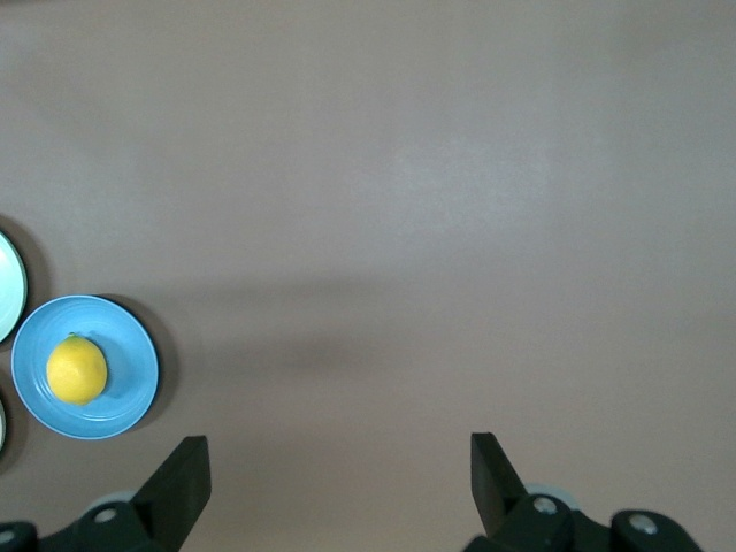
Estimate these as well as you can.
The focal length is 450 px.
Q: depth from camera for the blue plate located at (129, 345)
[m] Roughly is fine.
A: 0.60 m
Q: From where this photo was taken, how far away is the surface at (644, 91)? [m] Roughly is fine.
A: 0.55 m
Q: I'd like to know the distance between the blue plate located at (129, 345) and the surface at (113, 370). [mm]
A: 44 mm
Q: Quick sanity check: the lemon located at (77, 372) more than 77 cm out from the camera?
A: no
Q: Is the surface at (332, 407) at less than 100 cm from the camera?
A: yes
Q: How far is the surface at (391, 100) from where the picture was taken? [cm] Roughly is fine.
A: 56 cm
